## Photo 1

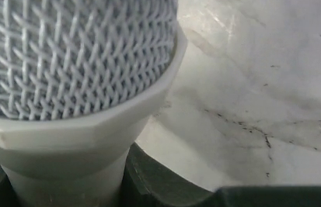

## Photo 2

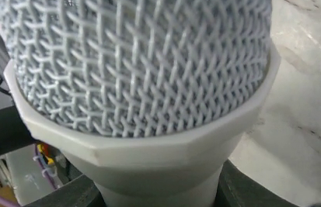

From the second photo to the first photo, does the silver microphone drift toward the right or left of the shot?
left
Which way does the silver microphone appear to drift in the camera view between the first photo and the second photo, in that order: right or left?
right
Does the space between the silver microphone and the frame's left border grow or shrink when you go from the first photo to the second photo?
grow
